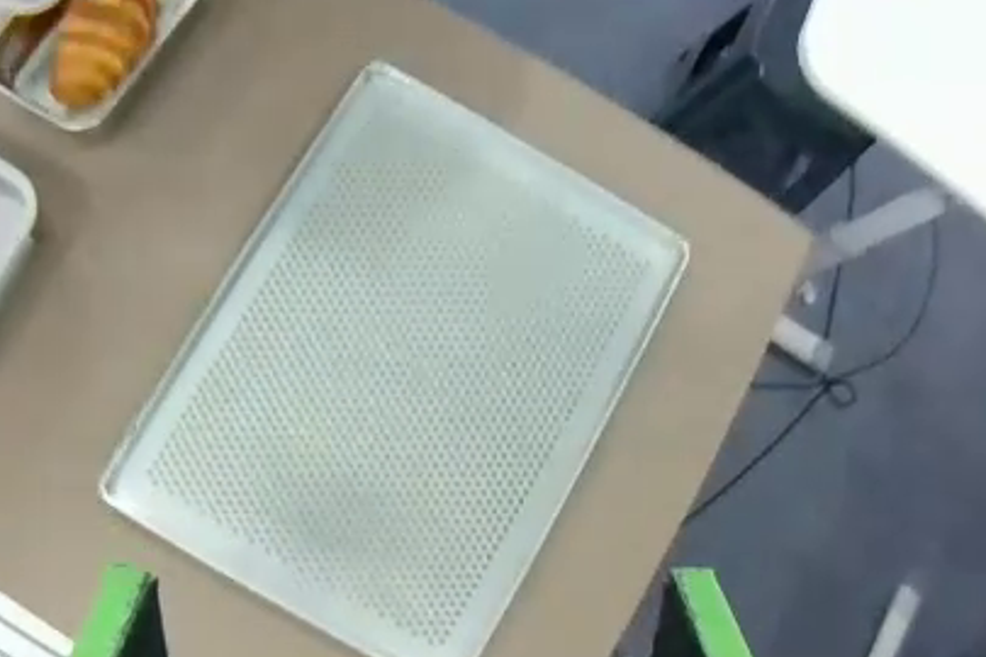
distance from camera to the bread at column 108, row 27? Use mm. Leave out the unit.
644
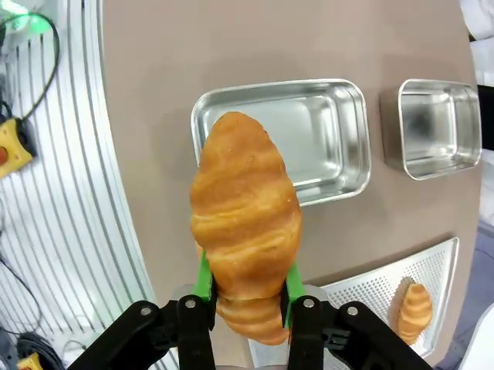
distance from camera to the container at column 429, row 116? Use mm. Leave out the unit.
354
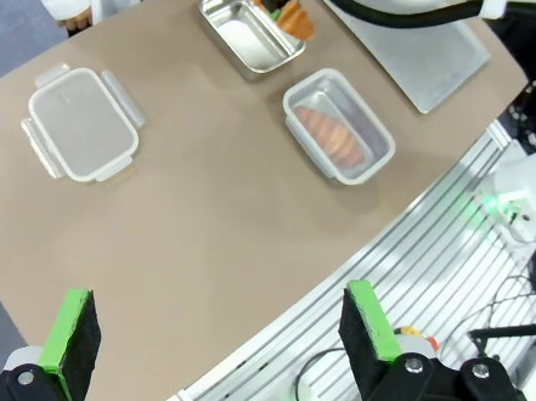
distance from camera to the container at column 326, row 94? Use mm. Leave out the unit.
767
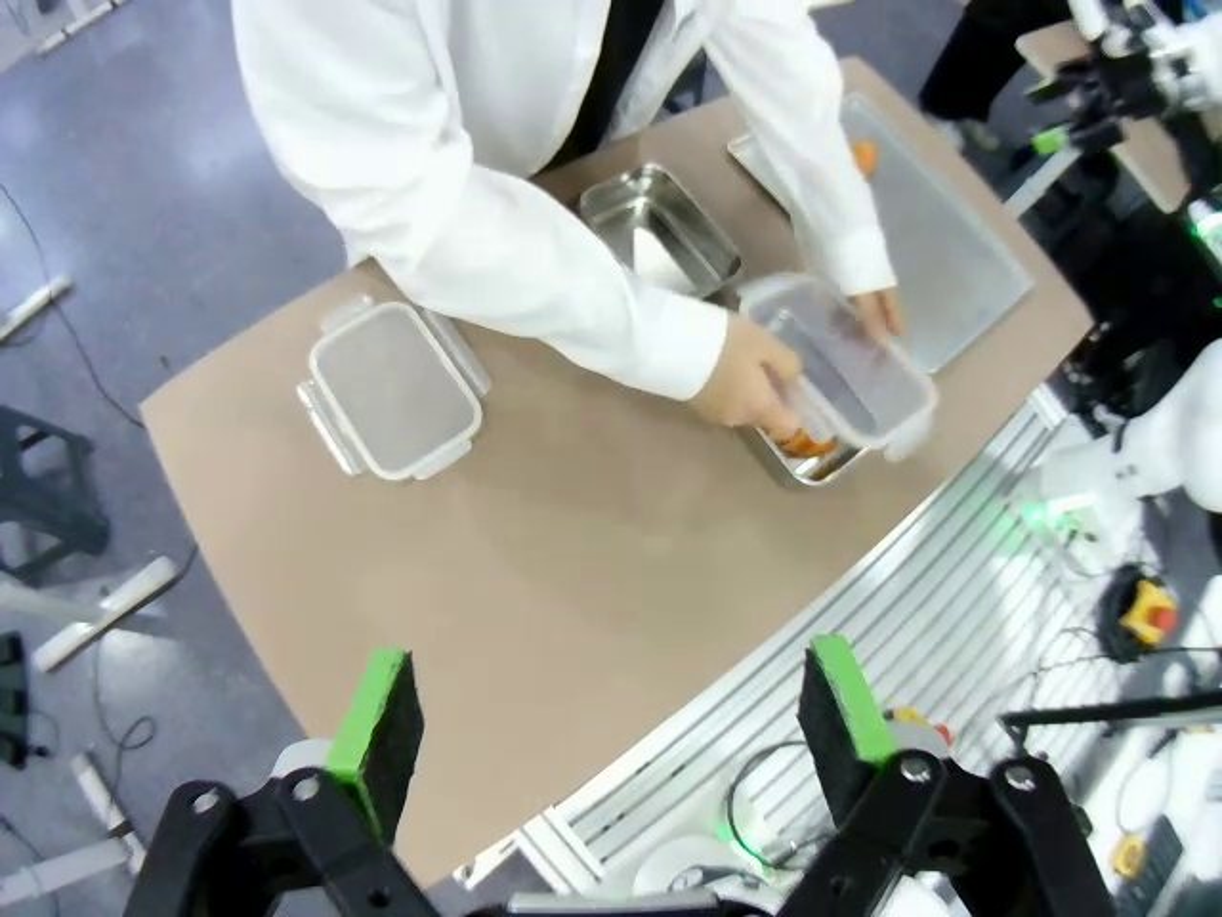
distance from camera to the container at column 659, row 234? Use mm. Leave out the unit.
805
